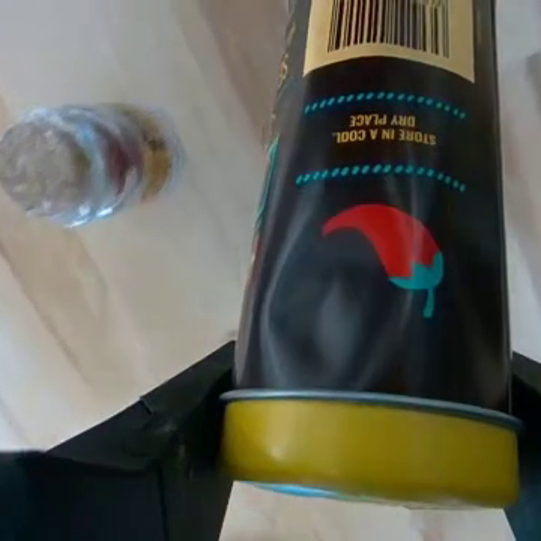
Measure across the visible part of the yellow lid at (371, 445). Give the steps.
Physical size ≈ 1.1 cm
Endpoints: (366, 499), (375, 403)
Apparent size = √((375 − 366)² + (499 − 403)²) = 96 px
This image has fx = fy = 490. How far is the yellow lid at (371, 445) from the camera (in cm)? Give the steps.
Depth = focal length × physical size ÷ apparent size = 490 × 1.1 ÷ 96 = 5.6 cm
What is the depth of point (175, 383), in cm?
8.0
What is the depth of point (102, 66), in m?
0.20
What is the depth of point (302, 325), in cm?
6.7
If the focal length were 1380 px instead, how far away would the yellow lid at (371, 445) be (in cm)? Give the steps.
Depth = focal length × physical size ÷ apparent size = 1380 × 1.1 ÷ 96 = 15.8 cm
